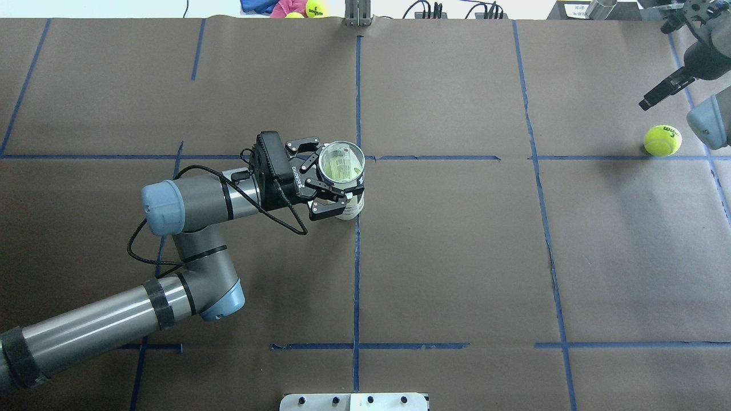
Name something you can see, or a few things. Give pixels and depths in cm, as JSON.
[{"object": "grey metal post", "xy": [357, 12], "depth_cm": 99.1}, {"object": "pink cloth in background", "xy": [284, 7], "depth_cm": 115.7}, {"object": "blue cloth in background", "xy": [248, 7], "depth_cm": 117.5}, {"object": "background black cables", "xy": [437, 12], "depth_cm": 110.5}, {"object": "background yellow tennis ball", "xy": [313, 8], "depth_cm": 112.0}]
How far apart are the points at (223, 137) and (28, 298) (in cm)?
48.8
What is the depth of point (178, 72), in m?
0.977
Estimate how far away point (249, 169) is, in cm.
58.3
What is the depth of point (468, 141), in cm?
91.3
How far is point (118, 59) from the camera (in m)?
0.985
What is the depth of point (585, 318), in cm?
77.9
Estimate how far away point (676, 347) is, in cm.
76.3
